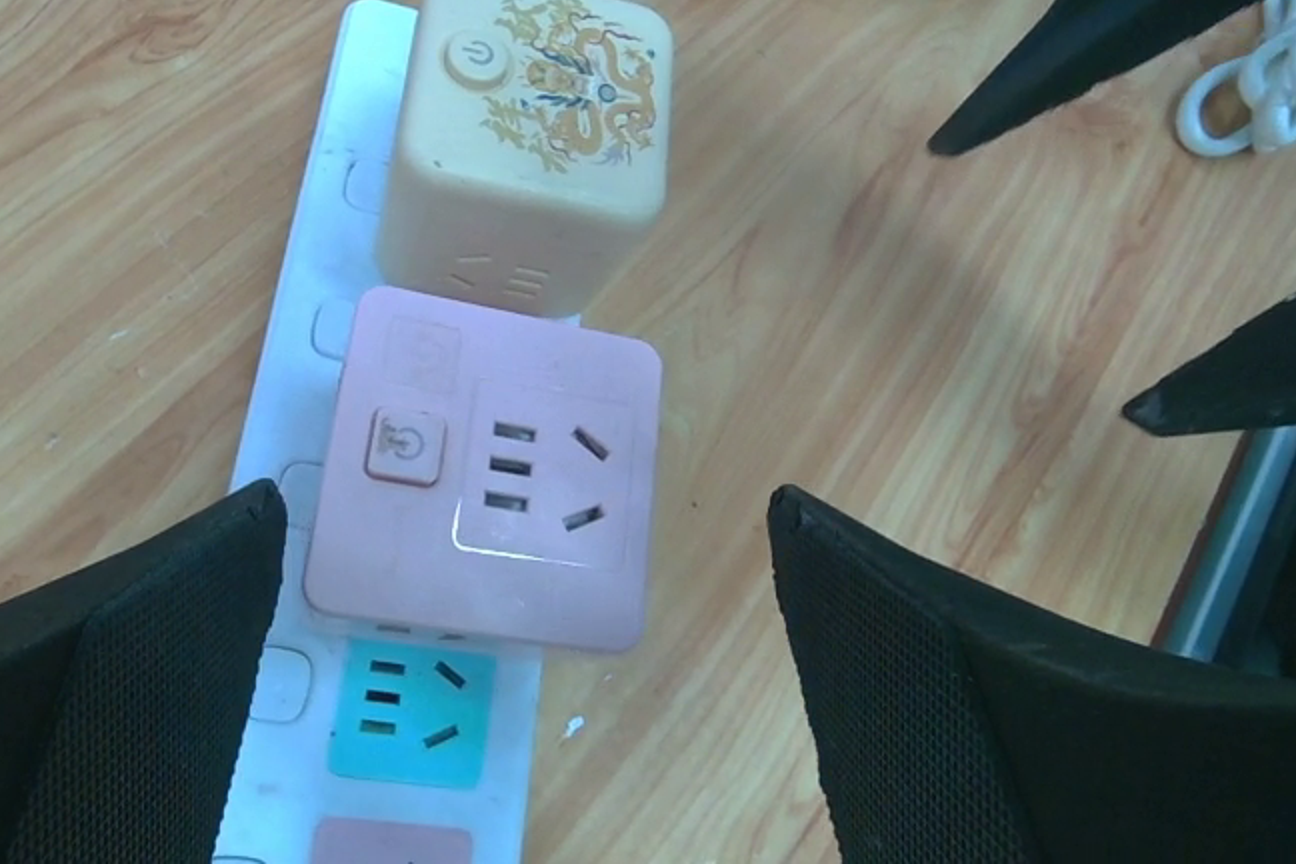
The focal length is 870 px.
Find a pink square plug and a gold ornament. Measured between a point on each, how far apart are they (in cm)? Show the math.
Pink square plug: at (545, 425), depth ≈ 15.6 cm
Gold ornament: at (525, 125), depth ≈ 17.4 cm
Difference across the image ≈ 6.0 cm
Depth difference = 17.4 - 15.6 = 1.8 cm
Distance = √(difference across the image² + depth difference²) = √(6.0² + 1.8²) = 6.3 cm
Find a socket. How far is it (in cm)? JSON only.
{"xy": [295, 405], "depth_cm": 20.5}
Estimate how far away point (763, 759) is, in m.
0.238
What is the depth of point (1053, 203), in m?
0.331
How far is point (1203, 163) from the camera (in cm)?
36.1
